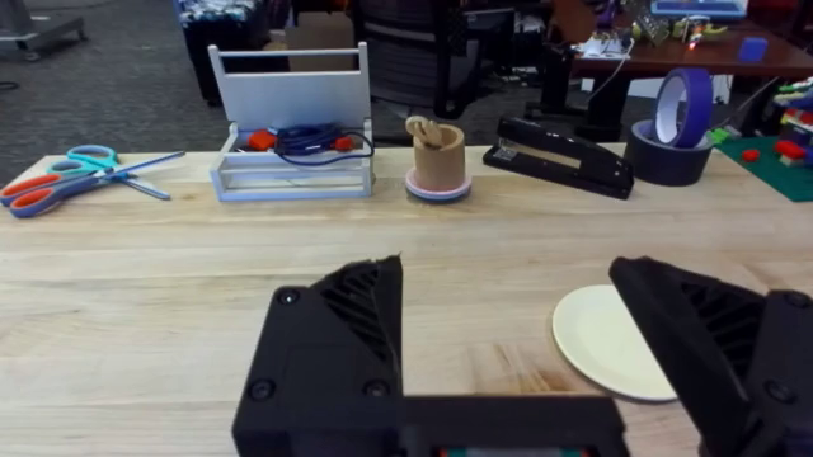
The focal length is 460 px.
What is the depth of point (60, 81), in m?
3.47
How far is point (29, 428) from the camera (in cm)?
31.9
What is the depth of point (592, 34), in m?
1.43
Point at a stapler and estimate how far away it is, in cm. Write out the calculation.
Pixel: (560, 155)
Edge pixels: (498, 140), (633, 175)
Size in pixels = sqrt((633 - 498)^2 + (175 - 140)^2) = 139 px
Real size: about 16.8 cm
Distance from the camera = focal length * real size / size in pixels = 460 * 16.8 / 139 = 55.6 cm
